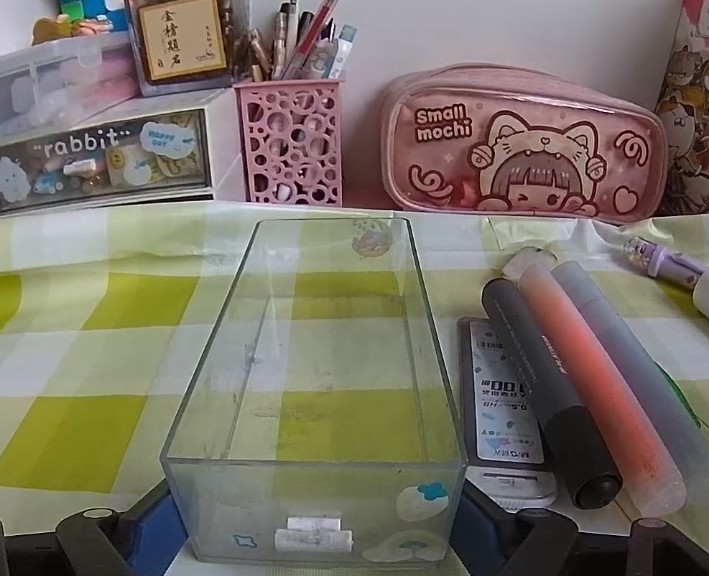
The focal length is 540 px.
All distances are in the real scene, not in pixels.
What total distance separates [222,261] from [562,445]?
21.3 centimetres

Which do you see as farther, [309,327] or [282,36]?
[282,36]

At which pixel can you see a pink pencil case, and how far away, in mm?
[524,144], 343 mm

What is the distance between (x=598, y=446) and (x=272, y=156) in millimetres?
293

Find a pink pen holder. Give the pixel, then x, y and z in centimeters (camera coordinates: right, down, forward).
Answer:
(290,141), at (-4.3, -10.3, 36.4)

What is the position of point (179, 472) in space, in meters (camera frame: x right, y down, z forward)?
(-0.039, 0.040, 0.109)

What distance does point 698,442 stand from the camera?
0.463 feet

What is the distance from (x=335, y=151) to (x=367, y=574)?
11.56 inches

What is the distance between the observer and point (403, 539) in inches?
4.79

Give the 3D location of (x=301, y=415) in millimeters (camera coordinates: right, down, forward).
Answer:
(-19, 46, 192)

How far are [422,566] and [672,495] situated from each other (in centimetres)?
7.5

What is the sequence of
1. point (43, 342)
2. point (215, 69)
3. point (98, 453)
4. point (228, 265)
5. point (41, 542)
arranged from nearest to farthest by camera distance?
point (41, 542), point (98, 453), point (43, 342), point (228, 265), point (215, 69)

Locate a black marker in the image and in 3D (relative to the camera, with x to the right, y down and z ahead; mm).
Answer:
[551, 389], at (67, 33, 172)

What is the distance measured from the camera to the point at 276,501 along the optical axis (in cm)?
11.3

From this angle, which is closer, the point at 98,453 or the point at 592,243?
the point at 98,453

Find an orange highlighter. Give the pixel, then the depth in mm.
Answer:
(595, 382), 171 mm

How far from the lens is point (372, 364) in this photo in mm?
218

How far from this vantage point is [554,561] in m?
0.07

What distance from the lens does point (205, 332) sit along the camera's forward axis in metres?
0.24

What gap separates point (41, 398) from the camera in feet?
0.66

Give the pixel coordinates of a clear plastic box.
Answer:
(314, 382)

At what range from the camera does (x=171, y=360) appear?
0.23m

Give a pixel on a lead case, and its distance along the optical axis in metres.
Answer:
(502, 411), 0.184 metres
